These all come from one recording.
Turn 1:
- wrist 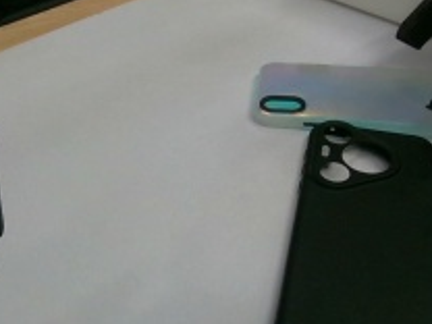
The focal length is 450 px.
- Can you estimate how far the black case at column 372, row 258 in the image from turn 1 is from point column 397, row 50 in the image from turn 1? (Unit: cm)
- ~23 centimetres.
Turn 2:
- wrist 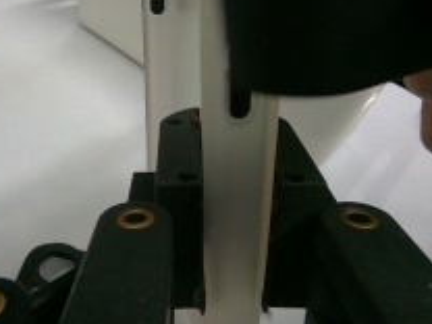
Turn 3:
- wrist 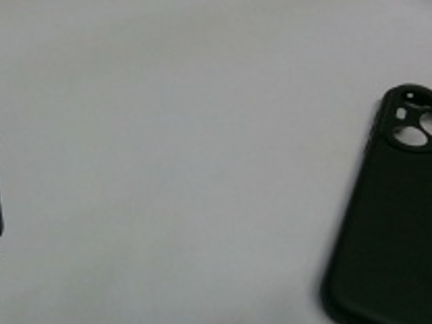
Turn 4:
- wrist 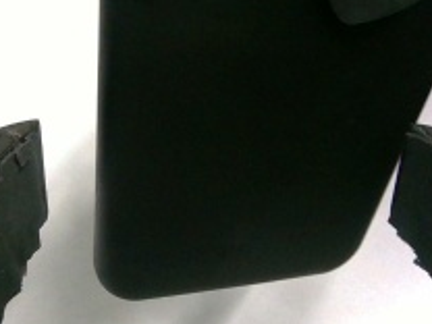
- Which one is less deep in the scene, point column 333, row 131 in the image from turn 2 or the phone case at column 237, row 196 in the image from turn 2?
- The phone case at column 237, row 196 in the image from turn 2.
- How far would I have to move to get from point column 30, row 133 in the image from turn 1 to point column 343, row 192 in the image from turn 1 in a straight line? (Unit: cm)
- ~22 centimetres.
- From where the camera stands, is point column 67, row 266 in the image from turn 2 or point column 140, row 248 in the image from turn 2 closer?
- Point column 140, row 248 in the image from turn 2.
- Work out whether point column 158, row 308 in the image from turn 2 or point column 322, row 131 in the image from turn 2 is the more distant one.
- Point column 322, row 131 in the image from turn 2.
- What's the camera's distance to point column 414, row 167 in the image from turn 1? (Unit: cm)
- ~28 centimetres.
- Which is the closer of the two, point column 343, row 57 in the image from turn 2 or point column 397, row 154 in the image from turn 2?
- Point column 343, row 57 in the image from turn 2.
